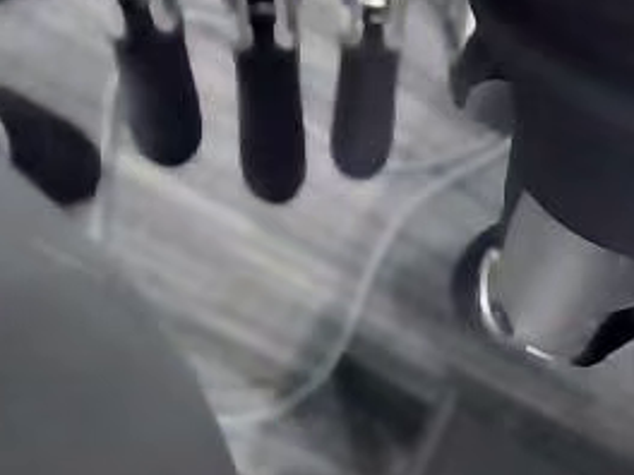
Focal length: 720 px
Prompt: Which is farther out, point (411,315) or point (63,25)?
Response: point (411,315)

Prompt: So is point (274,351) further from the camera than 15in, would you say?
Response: yes

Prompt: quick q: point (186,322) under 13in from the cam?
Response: no

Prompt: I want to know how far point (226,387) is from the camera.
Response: 25.2in

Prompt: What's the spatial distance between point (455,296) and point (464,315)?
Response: 0.8in

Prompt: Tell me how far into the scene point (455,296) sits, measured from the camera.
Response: 27.2in

